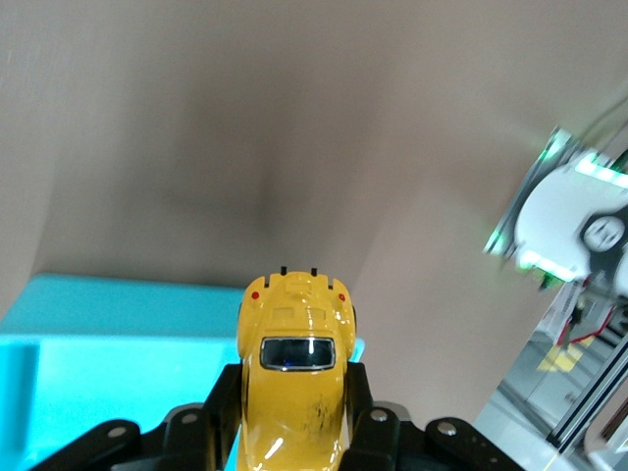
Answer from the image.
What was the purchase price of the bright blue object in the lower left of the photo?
The photo cannot tell.
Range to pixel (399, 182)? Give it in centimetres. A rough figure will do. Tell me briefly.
Close to 46 cm.
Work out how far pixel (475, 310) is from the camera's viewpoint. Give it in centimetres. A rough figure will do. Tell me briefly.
Looks like 64 cm.
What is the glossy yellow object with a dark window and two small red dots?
A toy car.
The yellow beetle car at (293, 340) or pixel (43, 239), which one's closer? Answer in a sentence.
The closer one is the yellow beetle car at (293, 340).
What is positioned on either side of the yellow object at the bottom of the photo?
A black gripper finger is on each side of the yellow object.
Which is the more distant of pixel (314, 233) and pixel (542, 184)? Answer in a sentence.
That would be pixel (542, 184).
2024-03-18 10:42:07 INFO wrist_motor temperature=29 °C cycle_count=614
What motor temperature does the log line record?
29 °C.
